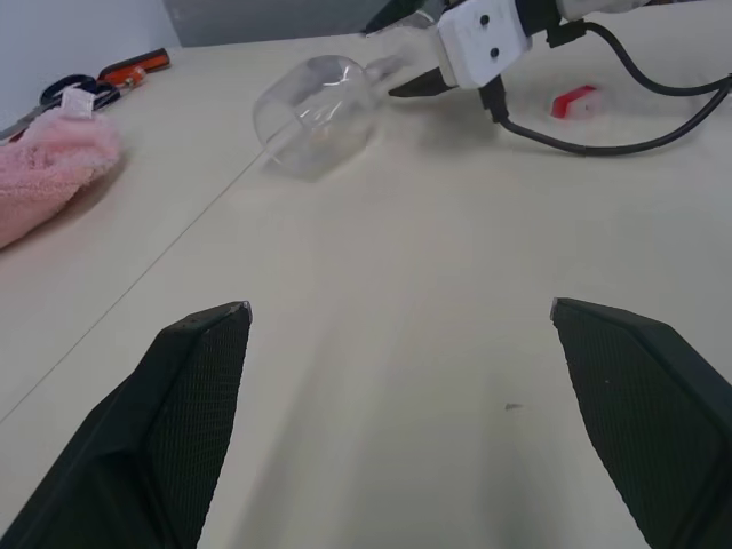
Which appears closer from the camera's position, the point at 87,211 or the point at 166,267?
the point at 166,267

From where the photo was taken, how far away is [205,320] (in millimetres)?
83

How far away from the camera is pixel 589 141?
12.15 inches

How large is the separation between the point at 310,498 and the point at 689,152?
11.52 inches

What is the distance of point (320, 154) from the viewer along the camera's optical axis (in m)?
0.345

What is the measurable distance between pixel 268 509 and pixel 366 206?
0.626 feet

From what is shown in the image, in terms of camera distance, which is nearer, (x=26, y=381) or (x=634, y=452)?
(x=634, y=452)

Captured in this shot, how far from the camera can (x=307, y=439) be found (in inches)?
7.15

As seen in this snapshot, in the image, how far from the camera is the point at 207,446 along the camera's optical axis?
0.075 m

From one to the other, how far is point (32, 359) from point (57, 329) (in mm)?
21

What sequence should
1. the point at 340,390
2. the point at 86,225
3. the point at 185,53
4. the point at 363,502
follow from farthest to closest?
the point at 185,53 > the point at 86,225 > the point at 340,390 > the point at 363,502

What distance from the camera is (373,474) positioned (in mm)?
167

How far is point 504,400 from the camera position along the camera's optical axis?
180mm

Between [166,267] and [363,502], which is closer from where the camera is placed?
[363,502]

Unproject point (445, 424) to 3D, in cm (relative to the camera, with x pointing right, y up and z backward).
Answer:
(3.0, -5.9, -17.7)

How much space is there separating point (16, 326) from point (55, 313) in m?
0.022

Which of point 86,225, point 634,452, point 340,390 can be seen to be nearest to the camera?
point 634,452

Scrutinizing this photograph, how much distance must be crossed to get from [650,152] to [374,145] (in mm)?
189

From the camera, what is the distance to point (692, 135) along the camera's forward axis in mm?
292

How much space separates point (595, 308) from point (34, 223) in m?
0.380

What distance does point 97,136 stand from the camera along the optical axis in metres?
0.387

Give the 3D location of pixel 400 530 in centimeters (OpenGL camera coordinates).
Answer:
(1.1, -8.6, -15.1)

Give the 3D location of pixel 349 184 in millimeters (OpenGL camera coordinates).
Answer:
(-14, 63, -322)
